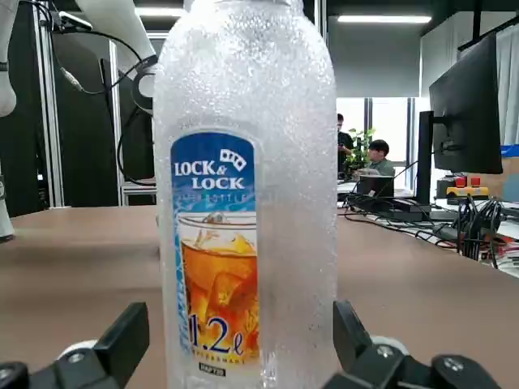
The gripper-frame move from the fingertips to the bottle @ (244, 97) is zero centimetres right, ten centimetres up and three centimetres back.
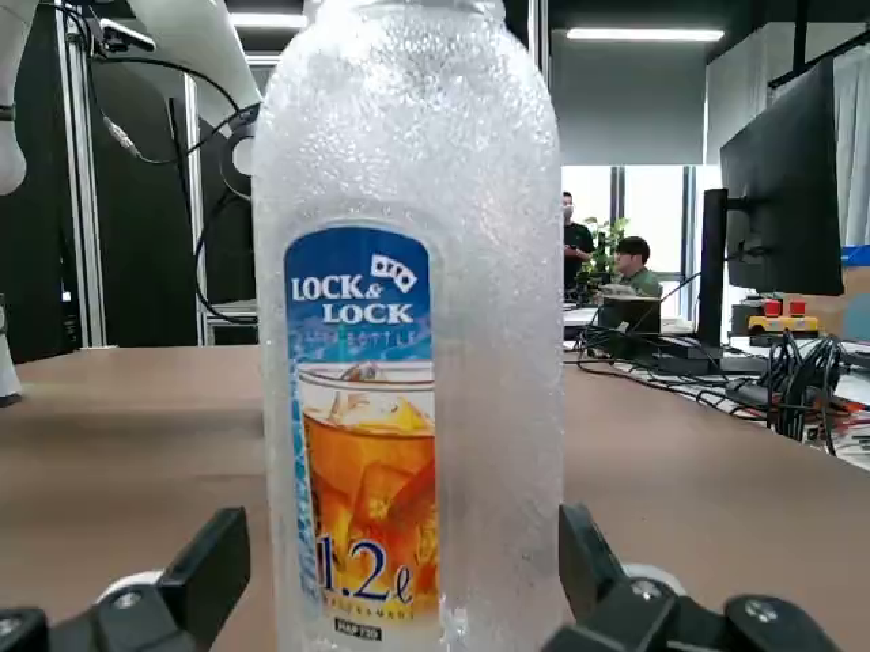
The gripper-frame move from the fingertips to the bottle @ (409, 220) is zero centimetres right, eight centimetres up and three centimetres back.
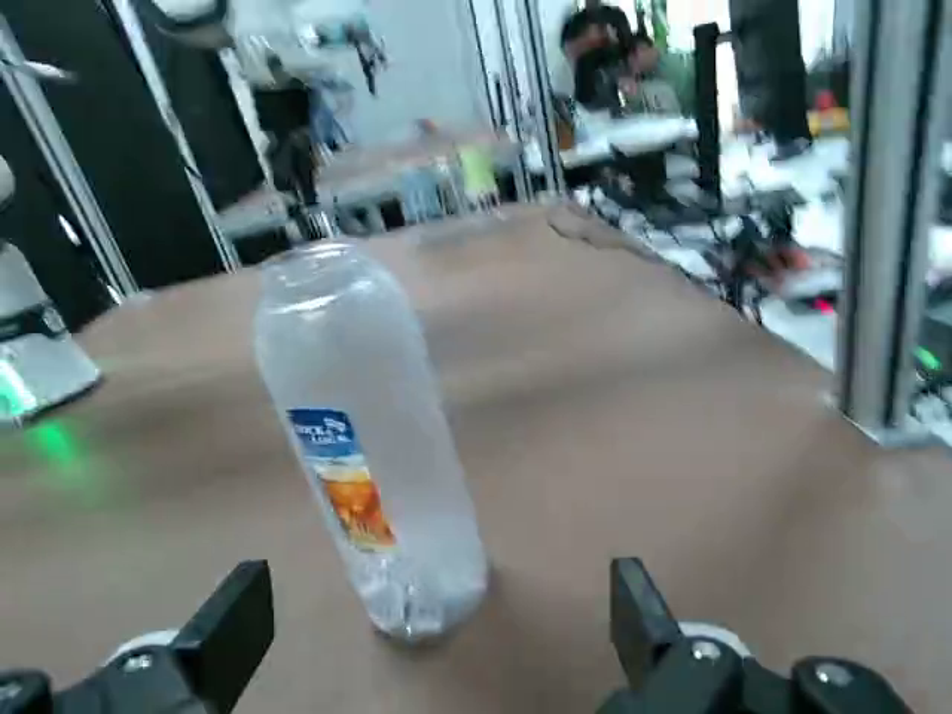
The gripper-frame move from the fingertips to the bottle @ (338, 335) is six centimetres left, five centimetres up and thirteen centimetres forward.
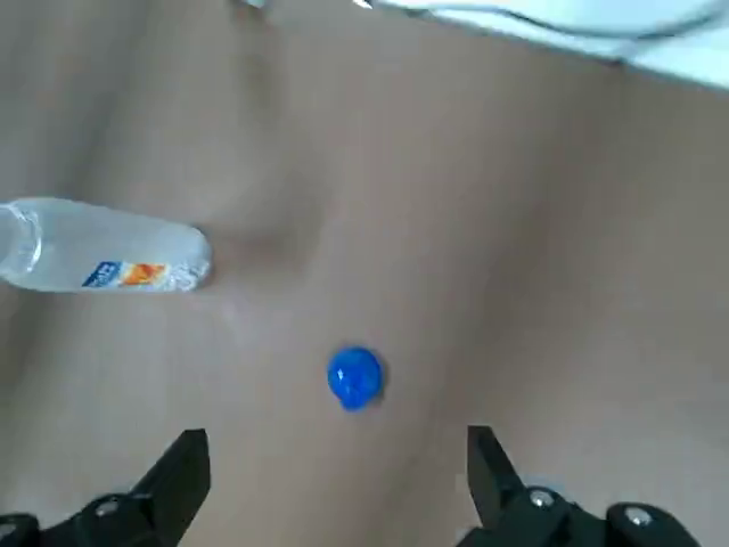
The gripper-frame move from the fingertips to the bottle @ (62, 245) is twenty-six centimetres left, five centimetres up and twenty-four centimetres forward.
